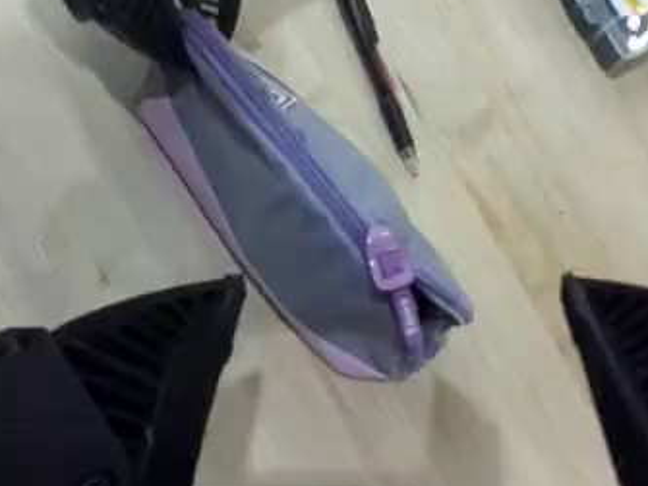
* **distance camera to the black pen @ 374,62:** 17.3 inches.
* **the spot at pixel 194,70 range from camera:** 13.9 inches.
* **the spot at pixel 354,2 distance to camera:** 17.5 inches.
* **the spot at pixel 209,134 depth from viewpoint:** 14.1 inches.
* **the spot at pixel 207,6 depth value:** 14.4 inches.
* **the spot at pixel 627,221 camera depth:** 17.8 inches.
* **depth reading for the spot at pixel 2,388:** 5.4 inches.
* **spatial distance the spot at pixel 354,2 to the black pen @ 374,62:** 1.6 inches.
